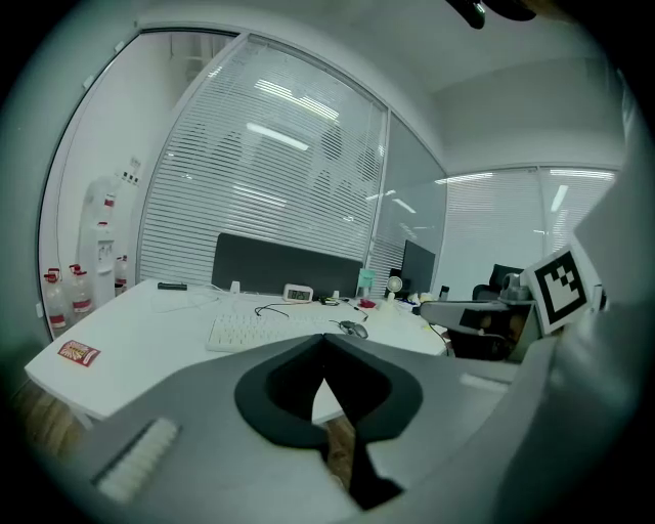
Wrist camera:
1. At what distance from the camera does the keyboard appear? Measure in inches. Round it. Just the number. Write none for anything that's not in the picture.
14
